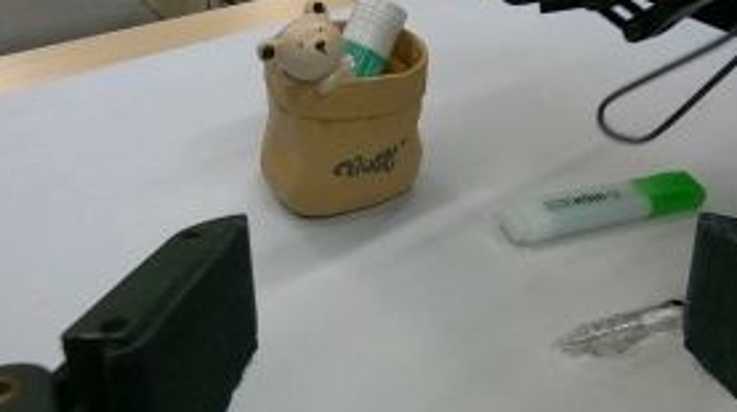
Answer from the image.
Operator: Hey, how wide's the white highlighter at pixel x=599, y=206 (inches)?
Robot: ~0.9 in
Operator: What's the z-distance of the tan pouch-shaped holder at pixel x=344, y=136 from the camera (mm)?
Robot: ~265 mm
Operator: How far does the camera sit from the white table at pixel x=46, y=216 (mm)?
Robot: ~279 mm
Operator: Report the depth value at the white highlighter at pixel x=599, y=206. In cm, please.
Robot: ~30.1 cm
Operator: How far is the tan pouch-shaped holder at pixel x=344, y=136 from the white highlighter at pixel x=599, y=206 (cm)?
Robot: ~13.7 cm
